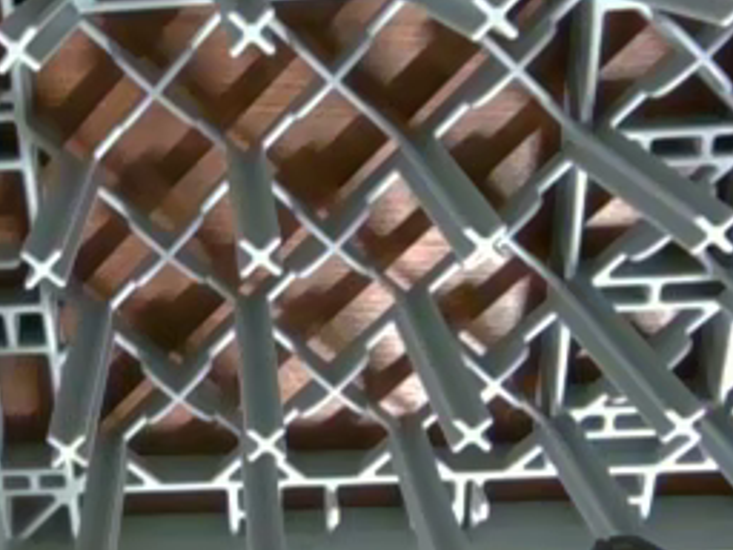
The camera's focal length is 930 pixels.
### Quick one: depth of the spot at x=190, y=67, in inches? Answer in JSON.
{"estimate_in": 11.5}

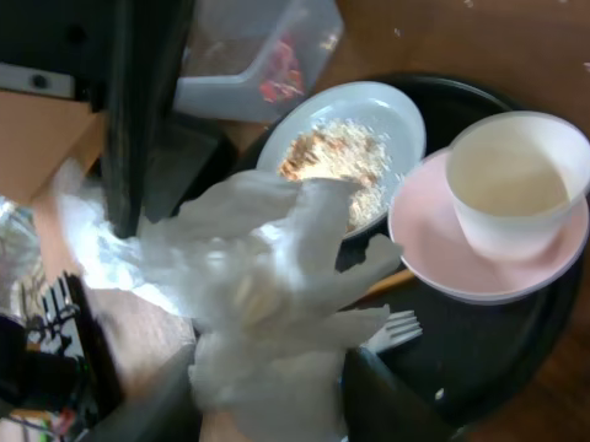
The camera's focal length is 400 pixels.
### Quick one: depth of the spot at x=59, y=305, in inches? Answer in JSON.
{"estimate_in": 21.8}

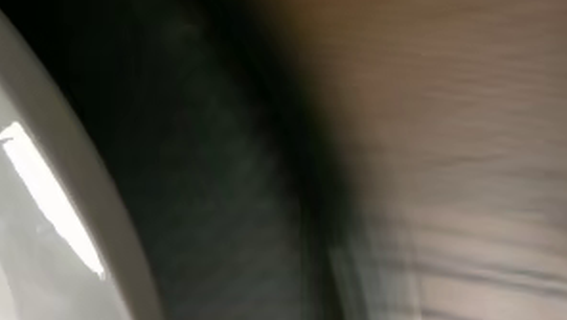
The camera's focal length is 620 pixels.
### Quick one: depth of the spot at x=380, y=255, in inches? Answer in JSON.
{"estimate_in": 5.5}

